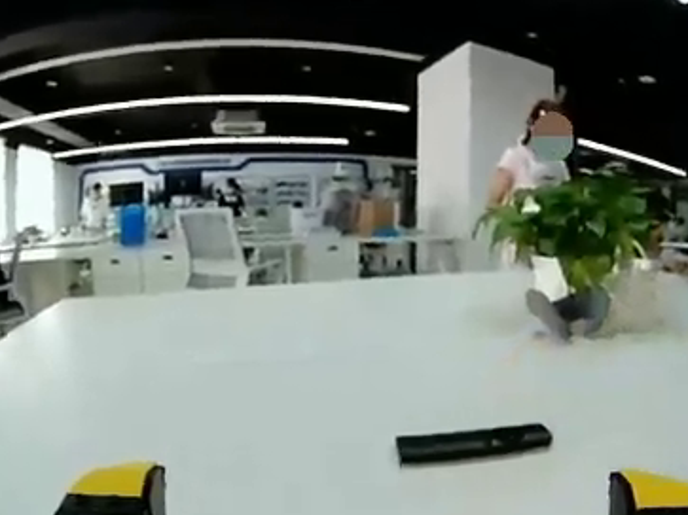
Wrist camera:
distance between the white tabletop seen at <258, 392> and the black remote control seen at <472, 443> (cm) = 27.0
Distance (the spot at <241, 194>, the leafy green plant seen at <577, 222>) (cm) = 445.6
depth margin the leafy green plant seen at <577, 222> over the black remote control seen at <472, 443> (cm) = 32.7
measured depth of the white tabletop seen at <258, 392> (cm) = 47.5
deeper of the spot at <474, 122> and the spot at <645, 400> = spot at <474, 122>
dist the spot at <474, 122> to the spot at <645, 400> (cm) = 281.0
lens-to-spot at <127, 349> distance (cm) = 61.5
